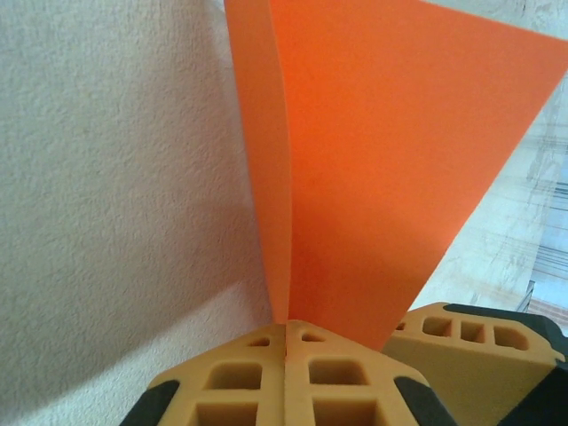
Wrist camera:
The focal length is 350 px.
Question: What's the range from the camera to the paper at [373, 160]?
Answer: approx. 10.1 cm

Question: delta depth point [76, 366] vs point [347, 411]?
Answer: approx. 2.3 cm

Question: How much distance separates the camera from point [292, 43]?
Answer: approx. 9.2 cm

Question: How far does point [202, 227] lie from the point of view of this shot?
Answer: approx. 9.8 cm

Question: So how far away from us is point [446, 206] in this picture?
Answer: approx. 10.4 cm

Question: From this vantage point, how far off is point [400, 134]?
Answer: approx. 9.9 cm

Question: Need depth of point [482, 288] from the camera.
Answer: approx. 35.7 cm

